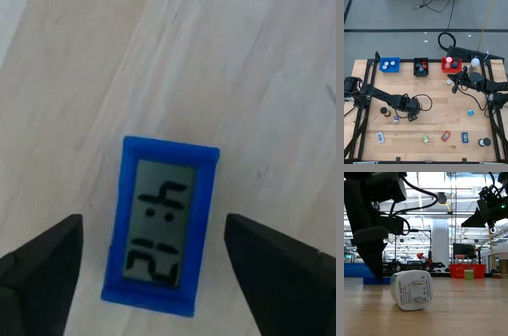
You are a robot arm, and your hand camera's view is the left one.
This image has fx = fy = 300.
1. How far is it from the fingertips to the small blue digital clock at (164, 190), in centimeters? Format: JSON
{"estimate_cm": 1.3}
